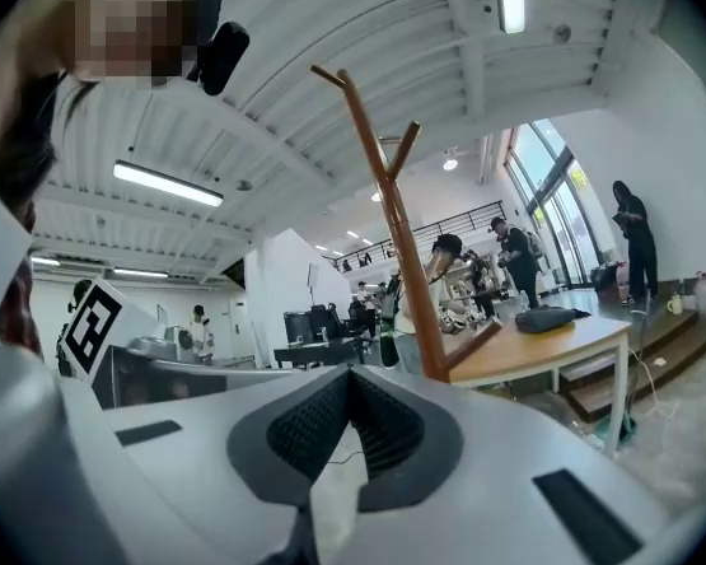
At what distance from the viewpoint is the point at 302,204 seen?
8.627 feet

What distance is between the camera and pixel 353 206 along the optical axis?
5.658 m

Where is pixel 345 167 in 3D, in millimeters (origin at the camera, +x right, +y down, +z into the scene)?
(-96, -1490, 2252)

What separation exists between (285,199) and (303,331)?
2333 mm

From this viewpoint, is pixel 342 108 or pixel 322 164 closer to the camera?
pixel 342 108

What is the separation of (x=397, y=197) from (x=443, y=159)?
7459 mm

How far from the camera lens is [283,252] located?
3585 mm

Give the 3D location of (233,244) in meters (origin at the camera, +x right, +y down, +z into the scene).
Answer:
(-2.474, -0.765, 3.547)

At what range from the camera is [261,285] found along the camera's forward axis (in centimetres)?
308.5

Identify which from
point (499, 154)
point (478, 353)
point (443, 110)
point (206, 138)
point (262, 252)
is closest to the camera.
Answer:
point (478, 353)

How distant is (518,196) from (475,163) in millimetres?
2032

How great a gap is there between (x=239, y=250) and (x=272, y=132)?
8.579 feet

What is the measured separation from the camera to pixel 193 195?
1602 millimetres

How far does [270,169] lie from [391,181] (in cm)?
235.4

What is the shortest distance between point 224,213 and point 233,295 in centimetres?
346.4

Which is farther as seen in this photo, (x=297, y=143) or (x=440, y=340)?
(x=297, y=143)

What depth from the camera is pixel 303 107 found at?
1323 millimetres

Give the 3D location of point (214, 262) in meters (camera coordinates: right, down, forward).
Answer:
(-3.475, -0.475, 4.179)

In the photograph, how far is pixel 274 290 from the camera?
3.209 meters

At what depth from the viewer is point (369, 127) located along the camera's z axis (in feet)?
0.973

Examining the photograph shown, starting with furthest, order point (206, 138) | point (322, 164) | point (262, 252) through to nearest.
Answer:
point (262, 252) > point (322, 164) > point (206, 138)

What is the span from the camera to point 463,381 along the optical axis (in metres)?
0.758

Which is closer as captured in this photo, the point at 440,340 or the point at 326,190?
the point at 440,340
